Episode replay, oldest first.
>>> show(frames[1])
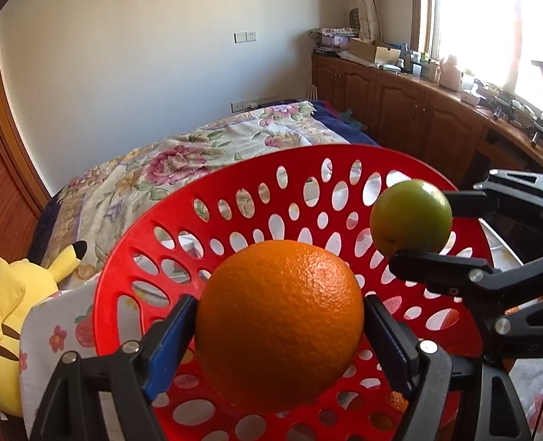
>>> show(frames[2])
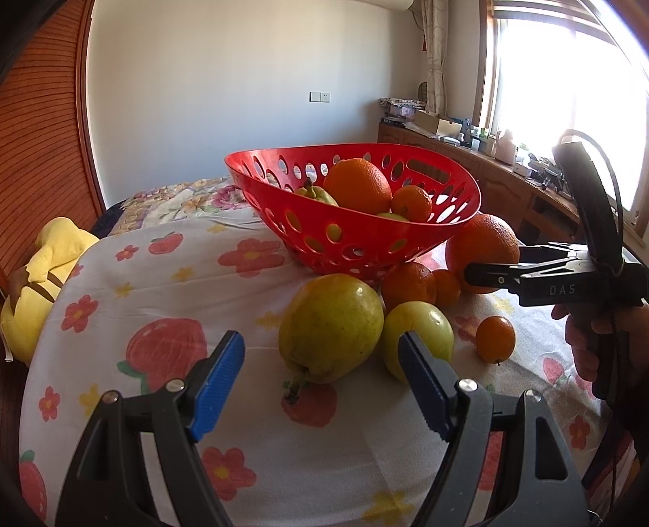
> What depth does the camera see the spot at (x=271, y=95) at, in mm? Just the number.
1559
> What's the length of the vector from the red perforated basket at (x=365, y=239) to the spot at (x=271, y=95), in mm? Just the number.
1984
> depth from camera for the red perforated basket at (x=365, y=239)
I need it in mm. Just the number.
146
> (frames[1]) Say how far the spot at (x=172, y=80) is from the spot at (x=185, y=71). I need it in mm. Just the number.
114
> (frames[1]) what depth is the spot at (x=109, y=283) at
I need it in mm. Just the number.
113
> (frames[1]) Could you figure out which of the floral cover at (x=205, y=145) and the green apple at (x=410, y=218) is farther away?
floral cover
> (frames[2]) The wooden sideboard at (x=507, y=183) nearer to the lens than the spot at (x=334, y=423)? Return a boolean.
False
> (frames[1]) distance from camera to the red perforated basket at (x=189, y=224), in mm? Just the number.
185
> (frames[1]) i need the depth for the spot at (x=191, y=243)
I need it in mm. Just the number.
188
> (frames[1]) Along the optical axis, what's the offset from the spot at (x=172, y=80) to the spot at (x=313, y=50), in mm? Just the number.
245
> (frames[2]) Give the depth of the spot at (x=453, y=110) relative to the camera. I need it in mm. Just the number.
1537
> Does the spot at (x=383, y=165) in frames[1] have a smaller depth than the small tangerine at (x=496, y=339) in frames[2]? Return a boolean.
False
